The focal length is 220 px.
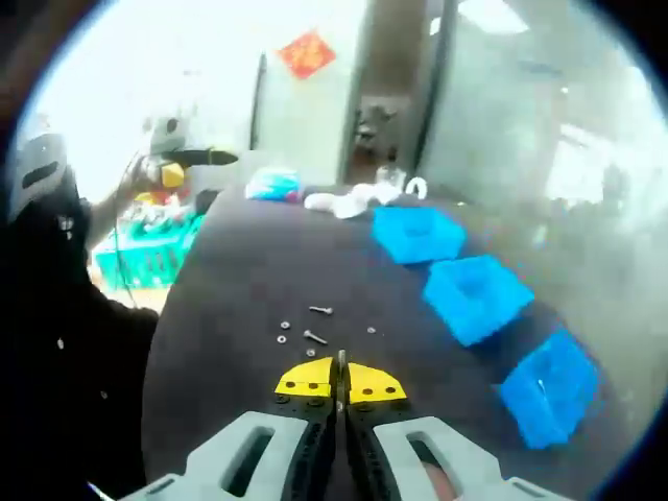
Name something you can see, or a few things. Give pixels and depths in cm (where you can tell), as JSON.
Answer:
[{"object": "dark table", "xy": [240, 283], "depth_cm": 27.4}, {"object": "green basket", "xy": [146, 242]}, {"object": "thin silver screw", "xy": [339, 365]}]

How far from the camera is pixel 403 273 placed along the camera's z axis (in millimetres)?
346

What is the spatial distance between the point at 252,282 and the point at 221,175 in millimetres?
1681

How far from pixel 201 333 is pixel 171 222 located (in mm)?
1372

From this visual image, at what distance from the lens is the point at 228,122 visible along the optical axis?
4.211ft

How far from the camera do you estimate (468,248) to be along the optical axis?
1.521 ft

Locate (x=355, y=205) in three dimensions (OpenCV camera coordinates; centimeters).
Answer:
(1.9, -11.4, 47.0)

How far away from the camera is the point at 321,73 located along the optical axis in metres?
1.187

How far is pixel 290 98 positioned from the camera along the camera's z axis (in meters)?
1.273

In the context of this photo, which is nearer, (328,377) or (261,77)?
(328,377)

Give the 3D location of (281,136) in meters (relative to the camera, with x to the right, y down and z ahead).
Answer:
(-0.493, -0.921, 1.443)

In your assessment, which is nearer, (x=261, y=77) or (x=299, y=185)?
(x=299, y=185)

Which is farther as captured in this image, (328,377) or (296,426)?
(328,377)

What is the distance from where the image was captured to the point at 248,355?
193mm

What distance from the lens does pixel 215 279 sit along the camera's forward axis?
0.271 m

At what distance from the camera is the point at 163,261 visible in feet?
3.302

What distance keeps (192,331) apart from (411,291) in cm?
29.6
